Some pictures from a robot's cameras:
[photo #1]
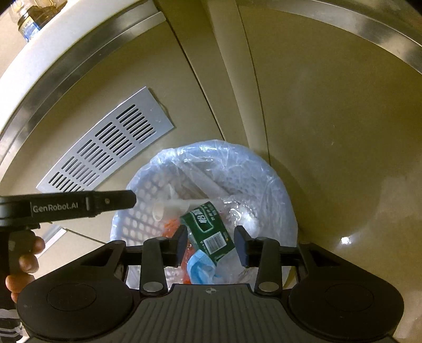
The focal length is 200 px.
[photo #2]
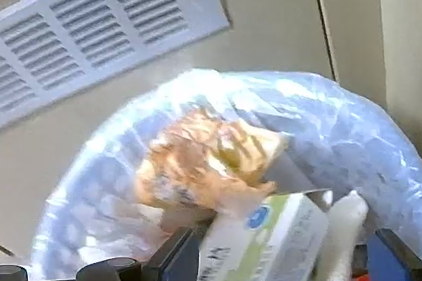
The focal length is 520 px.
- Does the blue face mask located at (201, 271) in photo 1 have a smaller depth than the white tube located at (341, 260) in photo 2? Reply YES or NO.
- YES
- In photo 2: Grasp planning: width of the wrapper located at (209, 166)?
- 7.4 centimeters
